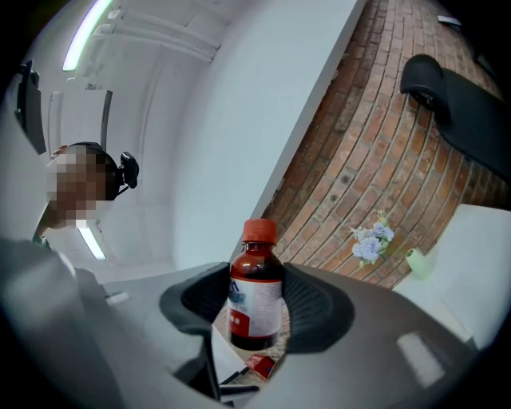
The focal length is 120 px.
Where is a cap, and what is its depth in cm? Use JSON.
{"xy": [259, 232], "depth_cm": 9.2}
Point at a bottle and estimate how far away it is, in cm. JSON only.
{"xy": [255, 292], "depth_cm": 7.7}
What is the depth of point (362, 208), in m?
0.373
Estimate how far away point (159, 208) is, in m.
1.872
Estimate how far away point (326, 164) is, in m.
0.451
